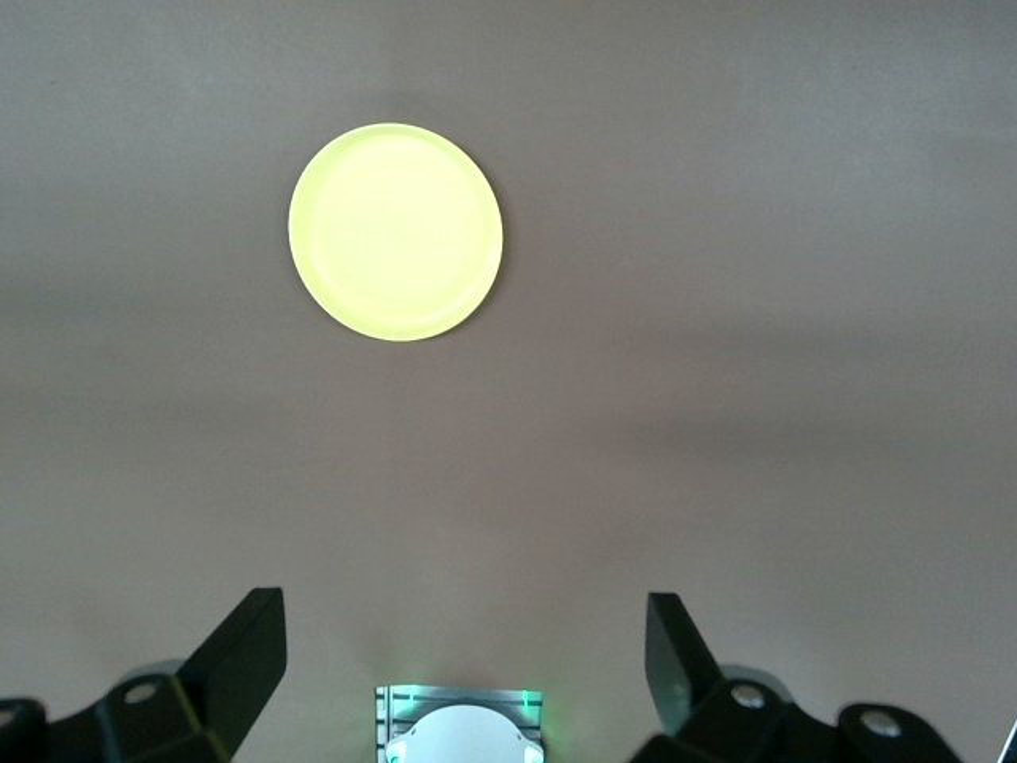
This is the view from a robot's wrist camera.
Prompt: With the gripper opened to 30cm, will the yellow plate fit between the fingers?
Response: yes

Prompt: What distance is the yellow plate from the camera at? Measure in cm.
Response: 54.1cm

